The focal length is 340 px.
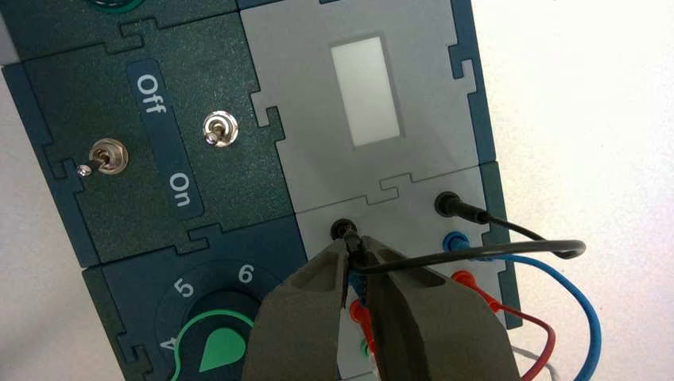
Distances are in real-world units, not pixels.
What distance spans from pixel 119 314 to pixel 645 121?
1.289ft

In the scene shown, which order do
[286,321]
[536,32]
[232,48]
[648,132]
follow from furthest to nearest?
[648,132], [536,32], [232,48], [286,321]

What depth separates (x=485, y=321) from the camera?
0.072 m

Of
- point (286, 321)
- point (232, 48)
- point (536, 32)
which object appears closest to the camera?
point (286, 321)

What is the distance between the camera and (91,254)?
16.6 centimetres

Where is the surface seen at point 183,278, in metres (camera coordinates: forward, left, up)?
(0.170, 0.075, -0.044)

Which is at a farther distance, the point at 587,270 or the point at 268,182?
the point at 587,270

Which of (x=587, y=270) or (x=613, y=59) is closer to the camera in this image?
(x=613, y=59)

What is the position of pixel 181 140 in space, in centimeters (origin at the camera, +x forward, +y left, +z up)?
(16.0, 7.1, 2.5)

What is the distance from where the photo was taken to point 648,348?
307 mm

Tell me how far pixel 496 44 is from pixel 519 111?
54mm

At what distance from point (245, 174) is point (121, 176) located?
0.193 ft

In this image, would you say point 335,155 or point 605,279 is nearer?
point 335,155

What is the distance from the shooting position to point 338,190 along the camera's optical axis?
0.171 meters

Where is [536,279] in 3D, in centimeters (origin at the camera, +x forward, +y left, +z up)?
(28.7, -17.5, -7.5)

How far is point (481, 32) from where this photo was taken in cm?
24.7

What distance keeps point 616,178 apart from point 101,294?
0.373 metres

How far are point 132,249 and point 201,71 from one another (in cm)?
9.3

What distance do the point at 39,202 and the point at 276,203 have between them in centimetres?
19.7

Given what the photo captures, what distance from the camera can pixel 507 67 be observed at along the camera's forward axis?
0.829ft

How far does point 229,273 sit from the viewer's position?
172mm

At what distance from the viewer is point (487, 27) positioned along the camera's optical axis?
9.70 inches

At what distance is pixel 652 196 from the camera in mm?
282
